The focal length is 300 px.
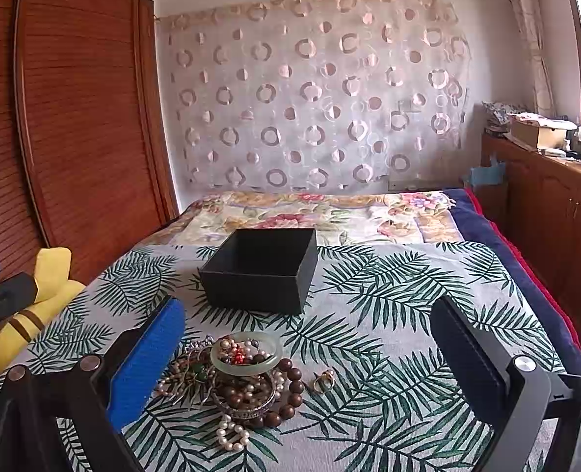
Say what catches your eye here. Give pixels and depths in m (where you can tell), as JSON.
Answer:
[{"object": "square black box", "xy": [260, 272]}, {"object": "small ring", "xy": [324, 380]}, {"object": "smooth pale green bangle", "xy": [247, 353]}, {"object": "bed", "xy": [408, 326], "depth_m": 0.311}]

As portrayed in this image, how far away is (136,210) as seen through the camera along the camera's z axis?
4.189 ft

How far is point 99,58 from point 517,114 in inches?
87.00

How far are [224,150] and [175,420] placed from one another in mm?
2230

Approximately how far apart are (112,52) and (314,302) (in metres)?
1.331

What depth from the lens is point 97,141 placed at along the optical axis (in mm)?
993

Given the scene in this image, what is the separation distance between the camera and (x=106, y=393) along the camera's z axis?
2.56 inches

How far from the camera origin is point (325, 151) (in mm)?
2135

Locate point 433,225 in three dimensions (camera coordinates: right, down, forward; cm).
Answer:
(58.3, -3.7, 113.8)

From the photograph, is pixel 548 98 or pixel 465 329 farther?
pixel 548 98

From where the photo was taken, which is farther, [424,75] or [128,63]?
[424,75]

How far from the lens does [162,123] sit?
2.213 meters

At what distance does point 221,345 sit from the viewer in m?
0.288

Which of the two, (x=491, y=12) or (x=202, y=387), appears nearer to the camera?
(x=202, y=387)

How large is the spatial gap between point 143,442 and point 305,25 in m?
2.282

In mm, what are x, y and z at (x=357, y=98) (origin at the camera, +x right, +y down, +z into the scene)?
(467, -958, 1926)

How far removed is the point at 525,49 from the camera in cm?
127.0

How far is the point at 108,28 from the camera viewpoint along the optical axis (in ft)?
2.942
